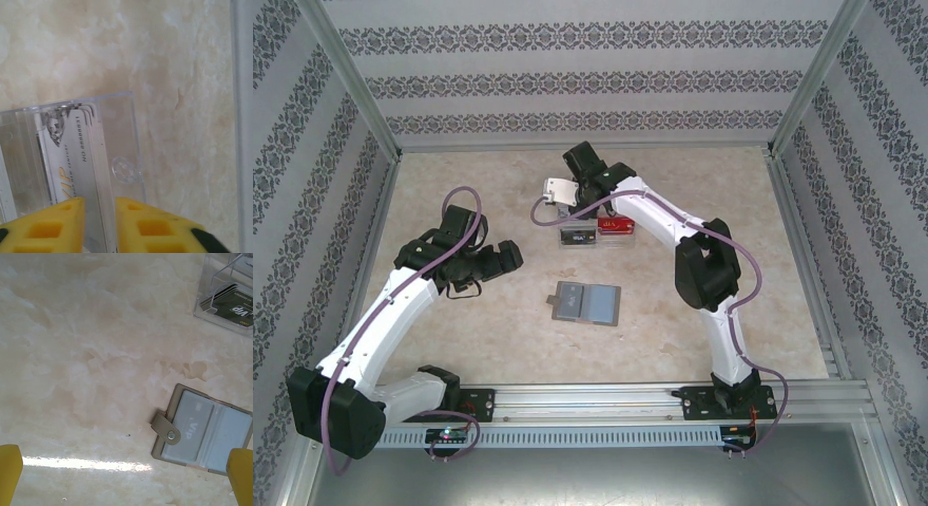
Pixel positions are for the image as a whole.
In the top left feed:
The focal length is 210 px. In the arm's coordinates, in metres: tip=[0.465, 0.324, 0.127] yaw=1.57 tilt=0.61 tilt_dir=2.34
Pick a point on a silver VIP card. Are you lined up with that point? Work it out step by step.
Silver VIP card: at (70, 158)
Spot straight below the gripper: (81, 191)
Error right in the picture: about -0.003 m
Error up in the picture: about 0.018 m
Picture right, in the arm's axes = (cos(yaw), sin(yaw)) = (cos(1.57), sin(1.57)) = (0.001, 1.000)
Picture up, in the arm's axes = (-sin(yaw), cos(yaw)) = (-1.000, 0.001)
Move = error right * picture right + error up * picture up = -0.003 * (0.001, 1.000) + 0.018 * (-1.000, 0.001) = (-0.018, -0.003) m
Goal = tip + move = (0.465, 0.324) + (-0.018, -0.003) = (0.447, 0.321) m
Length of the move = sqrt((-0.018)^2 + (-0.003)^2) = 0.018 m
Lined up (within 0.02 m)? 0.018 < 0.02, so yes
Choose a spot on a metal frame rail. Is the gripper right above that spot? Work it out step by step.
Metal frame rail: at (252, 126)
Spot straight below the gripper: (81, 191)
Error right in the picture: about 0.322 m
Error up in the picture: about 0.028 m
Picture right, in the arm's axes = (cos(yaw), sin(yaw)) = (cos(1.57), sin(1.57)) = (0.001, 1.000)
Picture up, in the arm's axes = (-sin(yaw), cos(yaw)) = (-1.000, 0.001)
Move = error right * picture right + error up * picture up = 0.322 * (0.001, 1.000) + 0.028 * (-1.000, 0.001) = (-0.028, 0.322) m
Goal = tip + move = (0.465, 0.324) + (-0.028, 0.322) = (0.437, 0.646) m
Length of the move = sqrt((-0.028)^2 + 0.322^2) = 0.323 m
Lined up (within 0.02 m)? 0.323 >= 0.02, so no
